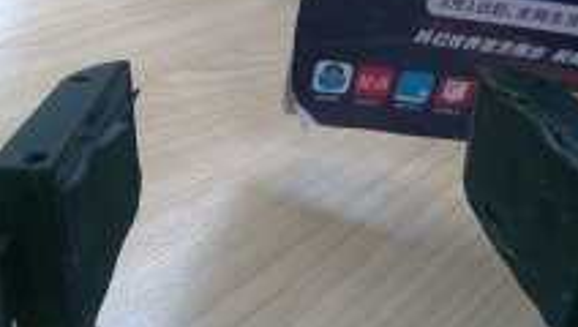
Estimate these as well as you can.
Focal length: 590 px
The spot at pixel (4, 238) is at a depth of 7.4 centimetres.
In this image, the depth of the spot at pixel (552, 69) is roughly 20.1 centimetres.
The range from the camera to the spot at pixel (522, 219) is 9.2 centimetres.
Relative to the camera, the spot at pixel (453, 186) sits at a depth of 27.5 centimetres.
